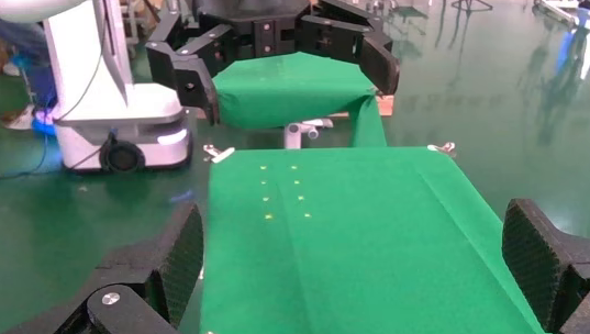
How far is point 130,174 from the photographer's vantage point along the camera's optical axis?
7.083 ft

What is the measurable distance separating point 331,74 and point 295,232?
0.870 meters

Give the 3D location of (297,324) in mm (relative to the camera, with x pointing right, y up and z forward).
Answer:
(4, -236, 708)

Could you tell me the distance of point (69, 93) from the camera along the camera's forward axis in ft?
6.574

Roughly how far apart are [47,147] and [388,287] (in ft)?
6.866

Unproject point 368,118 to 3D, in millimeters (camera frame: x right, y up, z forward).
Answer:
(248, 162, 1602)

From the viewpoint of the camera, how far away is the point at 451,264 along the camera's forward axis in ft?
2.661

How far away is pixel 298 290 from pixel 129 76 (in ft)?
5.645

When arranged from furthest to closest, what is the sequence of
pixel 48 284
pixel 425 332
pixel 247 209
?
pixel 48 284
pixel 247 209
pixel 425 332

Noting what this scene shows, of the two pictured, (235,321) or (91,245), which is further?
(91,245)

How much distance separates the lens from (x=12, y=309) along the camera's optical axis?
1482mm

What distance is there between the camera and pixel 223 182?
3.458ft

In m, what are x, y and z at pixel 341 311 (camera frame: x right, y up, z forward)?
(0.072, -0.224, 0.730)

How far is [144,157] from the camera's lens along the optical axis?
215.4 cm

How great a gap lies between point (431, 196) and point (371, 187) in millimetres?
127

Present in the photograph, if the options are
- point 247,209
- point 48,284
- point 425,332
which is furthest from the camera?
point 48,284

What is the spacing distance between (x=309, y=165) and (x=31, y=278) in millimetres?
1081

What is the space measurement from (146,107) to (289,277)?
1562 mm

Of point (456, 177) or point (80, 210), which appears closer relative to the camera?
point (456, 177)

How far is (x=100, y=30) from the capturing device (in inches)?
76.40

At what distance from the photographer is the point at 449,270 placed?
80.0 centimetres

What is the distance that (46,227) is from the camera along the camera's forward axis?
1.828 meters
